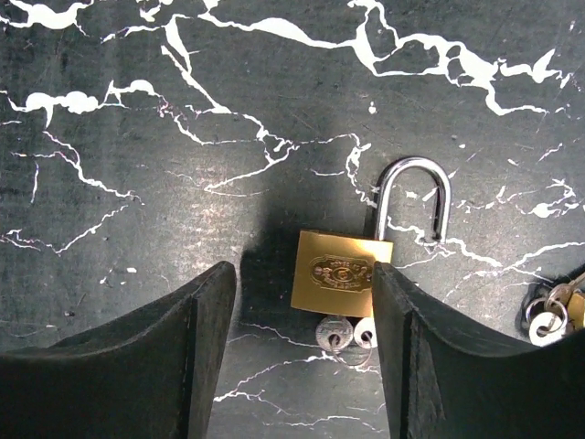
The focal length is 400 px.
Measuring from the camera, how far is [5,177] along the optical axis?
0.17 metres

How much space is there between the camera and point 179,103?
16.3cm

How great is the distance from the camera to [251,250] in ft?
0.55

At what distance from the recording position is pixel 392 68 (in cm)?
15.5

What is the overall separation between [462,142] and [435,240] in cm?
4.1

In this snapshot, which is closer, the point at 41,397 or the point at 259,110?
the point at 41,397

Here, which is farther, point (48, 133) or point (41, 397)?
point (48, 133)

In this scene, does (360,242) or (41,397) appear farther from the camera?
(360,242)

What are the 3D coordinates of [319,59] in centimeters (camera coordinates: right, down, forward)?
(1.1, -6.3, 15.7)

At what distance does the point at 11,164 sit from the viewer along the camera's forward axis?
17.0cm

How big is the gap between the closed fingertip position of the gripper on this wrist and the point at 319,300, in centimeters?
1.6

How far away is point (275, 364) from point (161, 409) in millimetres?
92

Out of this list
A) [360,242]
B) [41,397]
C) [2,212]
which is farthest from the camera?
[2,212]

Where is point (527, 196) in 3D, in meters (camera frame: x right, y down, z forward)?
(0.097, -0.010, 0.156)

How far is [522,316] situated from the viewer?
6.32 inches

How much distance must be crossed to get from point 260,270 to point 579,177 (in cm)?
13.8

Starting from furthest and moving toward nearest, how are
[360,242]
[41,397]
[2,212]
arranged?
[2,212]
[360,242]
[41,397]

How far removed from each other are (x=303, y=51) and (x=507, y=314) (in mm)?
138

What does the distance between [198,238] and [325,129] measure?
69 mm

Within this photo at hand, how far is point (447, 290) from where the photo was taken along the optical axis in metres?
0.16

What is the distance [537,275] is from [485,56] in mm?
93

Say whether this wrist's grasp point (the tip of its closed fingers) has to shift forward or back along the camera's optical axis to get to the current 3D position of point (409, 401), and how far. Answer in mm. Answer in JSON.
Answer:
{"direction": "back", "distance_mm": 63}

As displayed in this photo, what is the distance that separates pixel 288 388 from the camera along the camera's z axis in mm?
171

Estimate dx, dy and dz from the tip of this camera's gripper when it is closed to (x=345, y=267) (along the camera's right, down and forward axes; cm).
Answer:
(1.8, 0.0, 0.4)

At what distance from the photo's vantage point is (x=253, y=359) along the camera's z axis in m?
0.17

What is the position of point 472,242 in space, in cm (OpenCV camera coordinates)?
(7.5, 1.0, 15.9)

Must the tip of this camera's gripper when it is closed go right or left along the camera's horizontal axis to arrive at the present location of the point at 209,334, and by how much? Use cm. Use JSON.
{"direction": "left", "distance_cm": 2.7}
